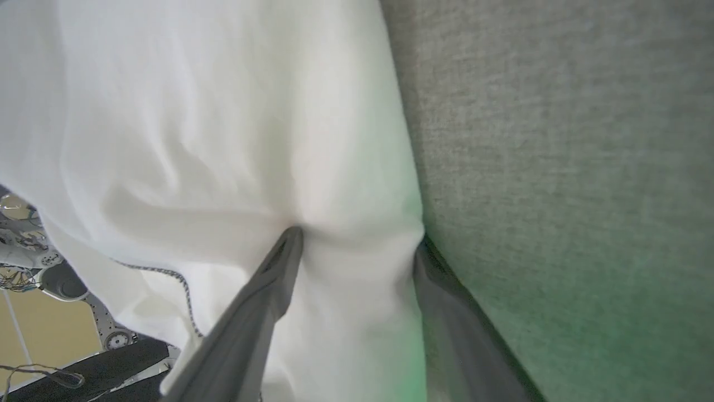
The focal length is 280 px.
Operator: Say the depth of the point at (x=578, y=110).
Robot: Around 5cm.
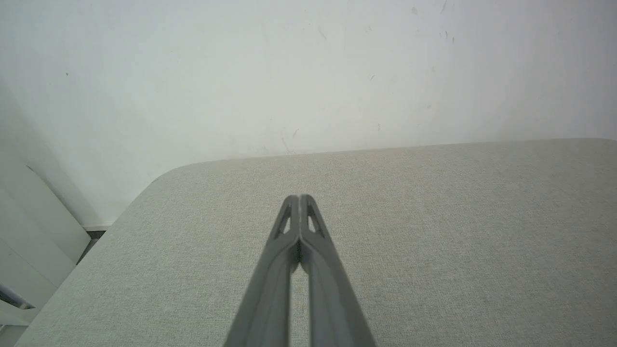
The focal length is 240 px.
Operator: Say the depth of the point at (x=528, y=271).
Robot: Around 22cm.
